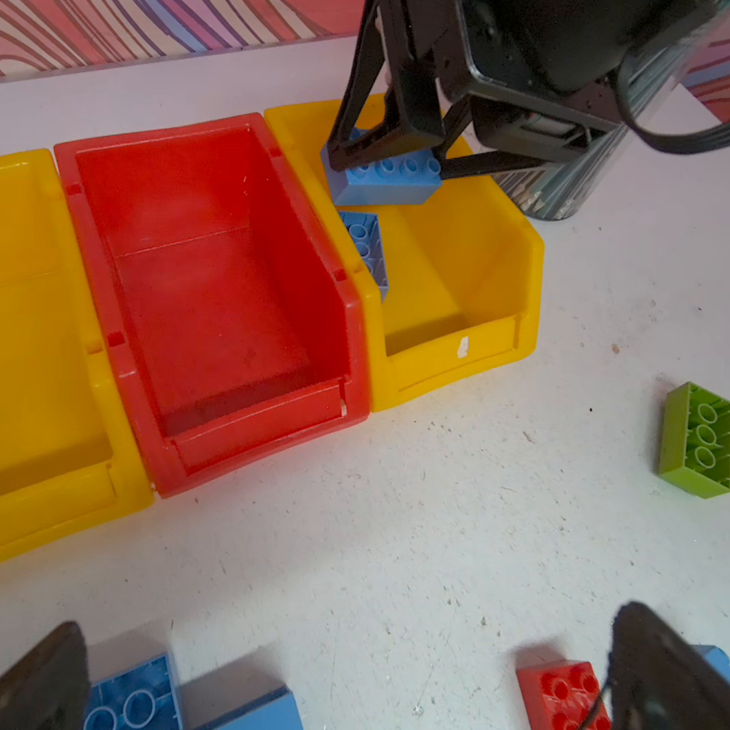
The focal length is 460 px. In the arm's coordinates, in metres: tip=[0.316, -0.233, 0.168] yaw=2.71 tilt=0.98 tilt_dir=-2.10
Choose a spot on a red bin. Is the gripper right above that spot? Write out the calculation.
Red bin: pixel (218, 282)
Spot straight below the gripper: (261, 659)
Gap right in the picture: about -0.041 m
Gap up in the picture: about 0.212 m
Picture right, in the arm's axes = (cos(yaw), sin(yaw)) = (cos(2.71), sin(2.71)) = (-0.908, 0.418)
Picture up, in the arm's axes = (-sin(yaw), cos(yaw)) = (-0.418, -0.908)
Move = gap right * picture right + gap up * picture up = -0.041 * (-0.908, 0.418) + 0.212 * (-0.418, -0.908) = (-0.051, -0.210) m
Goal = tip + move = (0.316, -0.233) + (-0.051, -0.210) = (0.265, -0.443) m
Distance to move = sqrt((-0.051)^2 + (-0.210)^2) = 0.216 m
Lined up (within 0.02 m)? 0.216 >= 0.02, so no
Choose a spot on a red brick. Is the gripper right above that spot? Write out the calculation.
Red brick: pixel (564, 719)
Spot straight below the gripper: (261, 659)
Gap right in the picture: about 0.041 m
Gap up in the picture: about -0.010 m
Picture right, in the arm's axes = (cos(yaw), sin(yaw)) = (cos(2.71), sin(2.71)) = (-0.908, 0.418)
Picture up, in the arm's axes = (-sin(yaw), cos(yaw)) = (-0.418, -0.908)
Move = gap right * picture right + gap up * picture up = 0.041 * (-0.908, 0.418) + (-0.010) * (-0.418, -0.908) = (-0.033, 0.026) m
Goal = tip + move = (0.316, -0.233) + (-0.033, 0.026) = (0.283, -0.207) m
Distance to move = sqrt((-0.033)^2 + 0.026^2) = 0.042 m
Lined up (within 0.02 m)? 0.042 >= 0.02, so no
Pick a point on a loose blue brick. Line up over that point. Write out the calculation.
Loose blue brick: pixel (132, 715)
Spot straight below the gripper: (261, 659)
Gap right in the picture: about -0.030 m
Gap up in the picture: about -0.008 m
Picture right, in the arm's axes = (cos(yaw), sin(yaw)) = (cos(2.71), sin(2.71)) = (-0.908, 0.418)
Picture up, in the arm's axes = (-sin(yaw), cos(yaw)) = (-0.418, -0.908)
Move = gap right * picture right + gap up * picture up = -0.030 * (-0.908, 0.418) + (-0.008) * (-0.418, -0.908) = (0.031, -0.005) m
Goal = tip + move = (0.316, -0.233) + (0.031, -0.005) = (0.347, -0.238) m
Distance to move = sqrt(0.031^2 + (-0.005)^2) = 0.031 m
Lined up before moving (within 0.02 m)? 0.031 >= 0.02, so no
